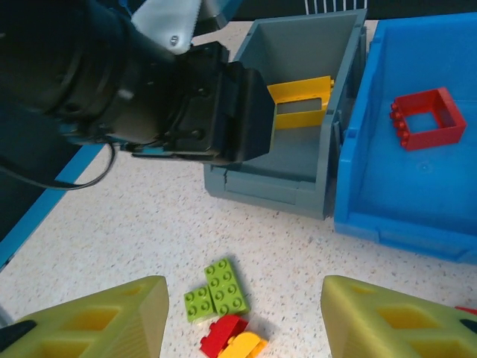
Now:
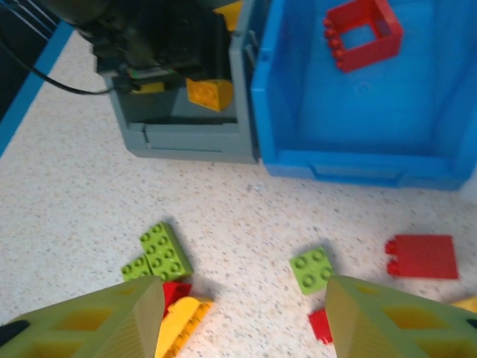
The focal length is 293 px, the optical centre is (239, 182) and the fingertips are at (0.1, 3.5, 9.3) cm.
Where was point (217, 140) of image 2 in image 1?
[292, 194]
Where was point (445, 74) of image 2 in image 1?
out of view
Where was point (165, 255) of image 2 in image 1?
[228, 289]
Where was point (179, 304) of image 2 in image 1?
[238, 338]
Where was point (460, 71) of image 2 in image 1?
out of view
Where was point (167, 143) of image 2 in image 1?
[243, 189]
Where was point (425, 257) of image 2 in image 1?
out of view
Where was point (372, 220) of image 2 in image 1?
[428, 289]
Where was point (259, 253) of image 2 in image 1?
[316, 302]
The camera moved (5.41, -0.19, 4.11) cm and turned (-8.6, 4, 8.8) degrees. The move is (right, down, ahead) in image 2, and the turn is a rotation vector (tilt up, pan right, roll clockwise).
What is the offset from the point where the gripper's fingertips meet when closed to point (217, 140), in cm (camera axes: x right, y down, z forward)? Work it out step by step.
Match in image 1: (292, 194)
Lens distortion: small
With the camera's turn undone = (292, 194) rotated by (8.6, -4, -8.8) degrees = (269, 143)
Parallax in x = 269 - 217 = 52 px
Pixels from centre = 269 - 239 = 30 px
Depth = (focal length * move right - pixels from centre * move ahead) / parallax = (293 * 5.41 - 30 * 4.11) / 52 = (1585.13 - 123.3) / 52 = 1461.83 / 52 = 28.1 cm
Right of the camera = (x - centre x) * depth / focal length = (217 - 239) * 28.1 / 293 = -2.1 cm
Down from the camera = (y - centre y) * depth / focal length = (140 - 182) * 28.1 / 293 = -4.0 cm
From the fingertips = (right, down, depth) - fingertips = (-2.1, -4.0, 28.1) - (0.1, 3.5, 9.3) = (-2.2, -7.5, 18.8) cm
Would closing now pinch that exact spot? no
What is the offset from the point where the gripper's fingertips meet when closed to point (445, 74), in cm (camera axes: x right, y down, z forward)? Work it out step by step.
Match in image 1: out of view, so can't triangulate
Estimated depth: about 24.3 cm
Right of the camera: about 17.3 cm
Down from the camera: about -9.0 cm
From the fingertips = (right, down, depth) - fingertips = (17.3, -9.0, 24.3) - (0.1, 3.5, 9.3) = (17.2, -12.5, 15.0) cm
Would closing now pinch that exact spot? no
